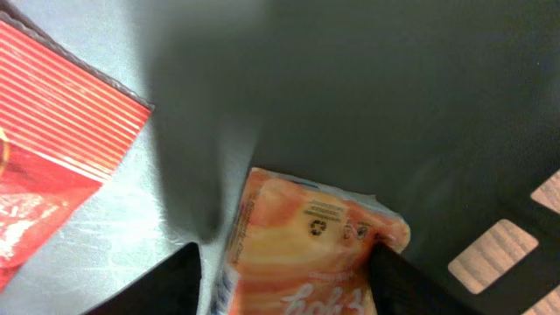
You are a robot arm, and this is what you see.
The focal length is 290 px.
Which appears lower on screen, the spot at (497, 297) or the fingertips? The spot at (497, 297).
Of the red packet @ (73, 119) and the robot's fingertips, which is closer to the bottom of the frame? The robot's fingertips.
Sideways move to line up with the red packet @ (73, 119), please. Left: 5.7 centimeters.
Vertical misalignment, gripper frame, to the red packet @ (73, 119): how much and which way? Up: 4.8 centimeters.
